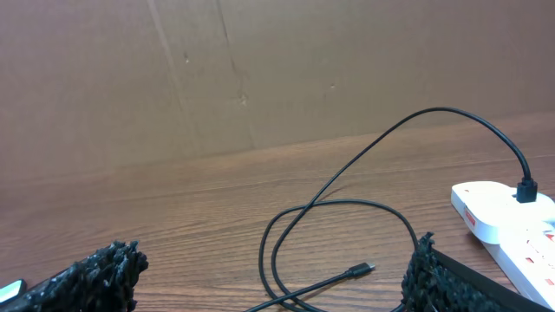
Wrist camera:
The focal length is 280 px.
Compute the lateral displacement of the connector at pixel (x=526, y=187) from the center of the fingertips.
=> 23.1cm to the right.
i need the depth for the connector at pixel (x=526, y=187)
=> About 25.6cm.
